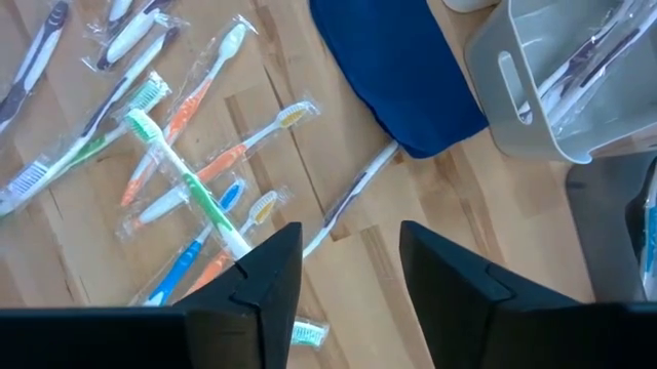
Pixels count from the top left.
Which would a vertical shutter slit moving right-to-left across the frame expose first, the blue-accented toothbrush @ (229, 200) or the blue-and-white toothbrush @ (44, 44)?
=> The blue-accented toothbrush.
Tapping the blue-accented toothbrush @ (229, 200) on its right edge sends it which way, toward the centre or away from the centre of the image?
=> Away from the centre.
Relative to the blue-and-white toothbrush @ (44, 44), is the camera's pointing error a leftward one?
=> No.
